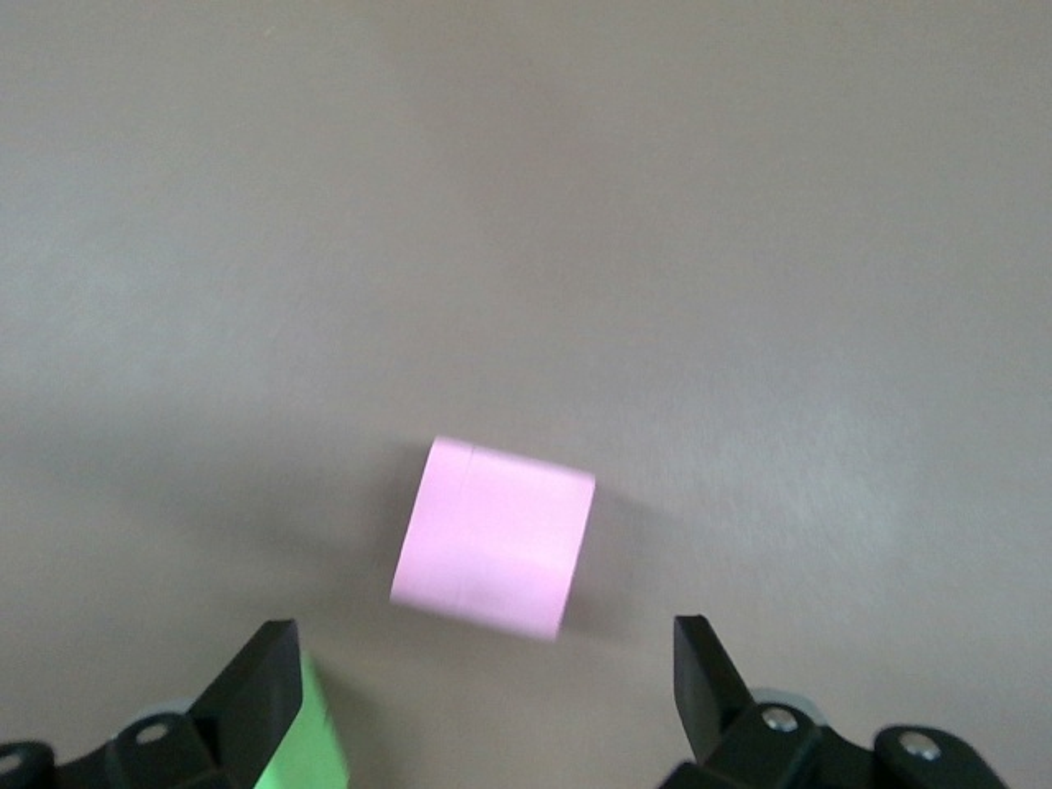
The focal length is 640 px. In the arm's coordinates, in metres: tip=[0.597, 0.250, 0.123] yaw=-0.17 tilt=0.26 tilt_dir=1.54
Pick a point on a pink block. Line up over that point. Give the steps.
Pink block: pixel (492, 536)
Where the gripper would land: (505, 587)
Gap right in the image ≈ -0.005 m
Gap up in the image ≈ 0.017 m
Image right, in the arm's axes = (cos(yaw), sin(yaw)) = (cos(-0.17), sin(-0.17)) = (0.986, -0.169)
Image up, in the arm's axes = (-sin(yaw), cos(yaw)) = (0.169, 0.986)
Move = gap right × image right + gap up × image up = -0.005 × (0.986, -0.169) + 0.017 × (0.169, 0.986) = (-0.002, 0.018) m
New position = tip + move = (0.597, 0.250) + (-0.002, 0.018) = (0.595, 0.268) m
Length of the move = √((-0.002)² + 0.018²) = 0.018 m
Lined up to begin with (within 0.02 m)? 0.018 < 0.02, so yes
